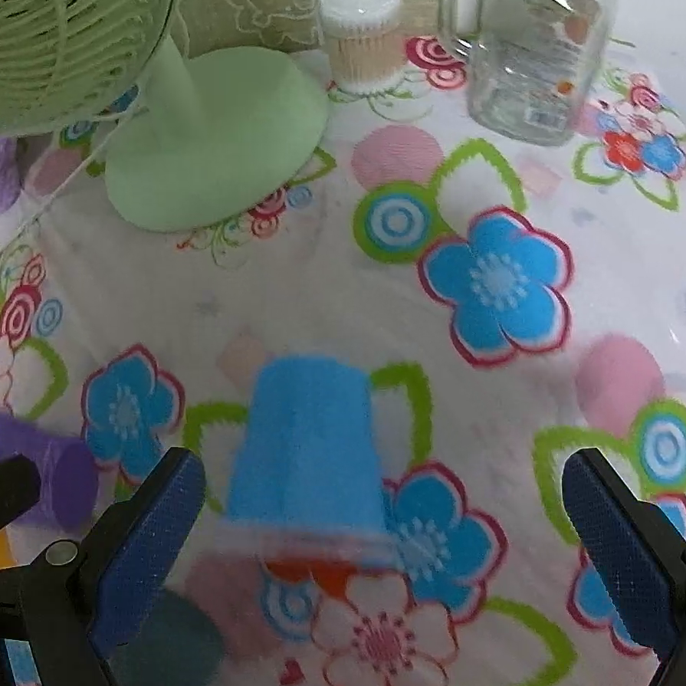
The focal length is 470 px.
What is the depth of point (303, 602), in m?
0.198
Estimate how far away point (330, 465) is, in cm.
16.6
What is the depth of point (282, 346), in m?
0.248
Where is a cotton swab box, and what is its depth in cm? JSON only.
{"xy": [364, 30], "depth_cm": 25.9}
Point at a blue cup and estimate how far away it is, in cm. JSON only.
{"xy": [310, 451], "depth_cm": 16.7}
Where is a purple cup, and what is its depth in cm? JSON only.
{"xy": [48, 472], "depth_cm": 18.1}
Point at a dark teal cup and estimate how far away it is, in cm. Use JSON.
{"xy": [165, 651], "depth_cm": 15.0}
